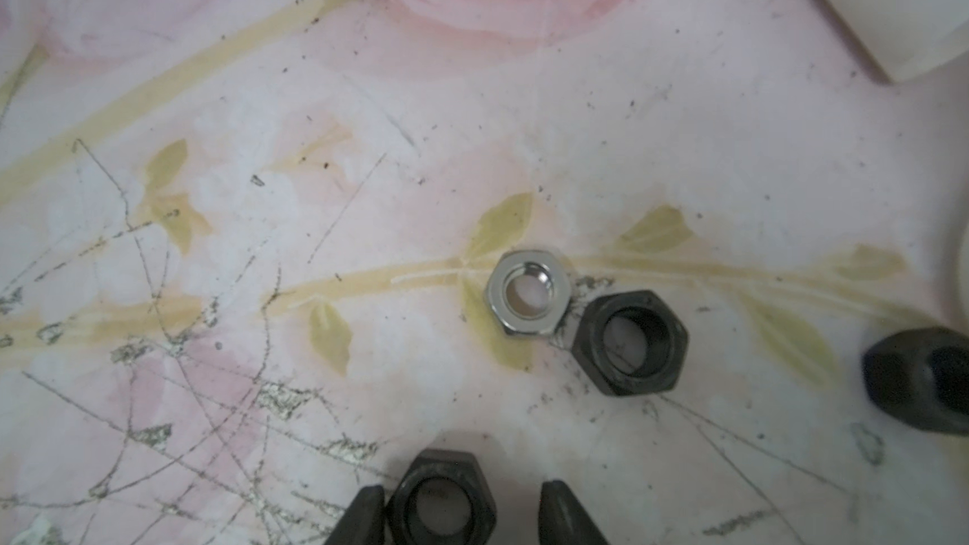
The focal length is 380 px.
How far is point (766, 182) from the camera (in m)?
0.11
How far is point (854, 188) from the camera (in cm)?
11.0
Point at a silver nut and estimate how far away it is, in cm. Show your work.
Position in the image: (528, 318)
Edges: (485, 293), (571, 293)
Size in the image = 571 - 485 = 86 px
Physical size ≈ 2.3 cm
Distance = focal length · physical size / size in the image = 380 · 2.3 / 86 = 10.2 cm
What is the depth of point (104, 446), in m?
0.11
